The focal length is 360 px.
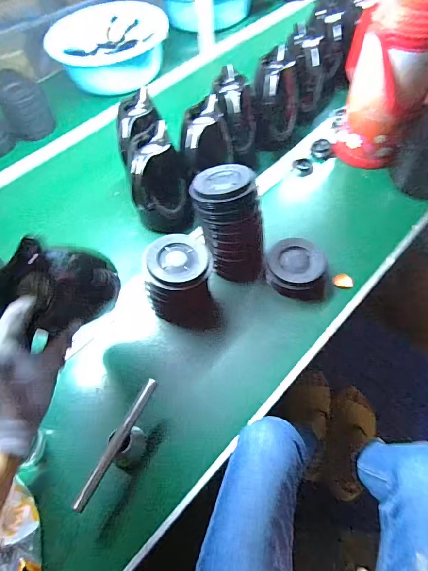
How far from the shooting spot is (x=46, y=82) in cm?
110.7

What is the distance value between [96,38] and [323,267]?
1.109 meters

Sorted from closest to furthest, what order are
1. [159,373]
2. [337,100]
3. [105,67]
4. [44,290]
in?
[44,290] → [159,373] → [337,100] → [105,67]

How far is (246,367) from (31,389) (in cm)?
39.9

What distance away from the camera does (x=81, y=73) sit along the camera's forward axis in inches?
45.33

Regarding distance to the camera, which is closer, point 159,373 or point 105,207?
point 159,373

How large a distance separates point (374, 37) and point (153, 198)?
0.560 meters

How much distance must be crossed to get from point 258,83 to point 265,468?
0.816 meters

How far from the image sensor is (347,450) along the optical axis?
882 millimetres

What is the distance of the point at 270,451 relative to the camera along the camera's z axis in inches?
19.08

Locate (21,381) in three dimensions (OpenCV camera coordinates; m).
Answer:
(-0.202, 0.100, 0.373)

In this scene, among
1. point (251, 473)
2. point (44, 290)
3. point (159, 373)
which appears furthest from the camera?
point (159, 373)

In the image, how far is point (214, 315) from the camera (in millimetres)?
699

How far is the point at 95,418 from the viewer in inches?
24.37

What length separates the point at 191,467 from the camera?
1.997 feet

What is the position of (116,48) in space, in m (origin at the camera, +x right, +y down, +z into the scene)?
(-0.318, -0.769, 1.156)

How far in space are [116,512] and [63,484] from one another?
0.097 meters

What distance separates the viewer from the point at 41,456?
1.875 feet

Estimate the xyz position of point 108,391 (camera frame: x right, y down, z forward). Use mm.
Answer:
(-191, 191, 642)

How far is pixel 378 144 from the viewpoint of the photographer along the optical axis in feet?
2.769

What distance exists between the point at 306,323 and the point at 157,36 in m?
1.009

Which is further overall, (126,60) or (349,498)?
(126,60)

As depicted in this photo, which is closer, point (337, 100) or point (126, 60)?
point (337, 100)
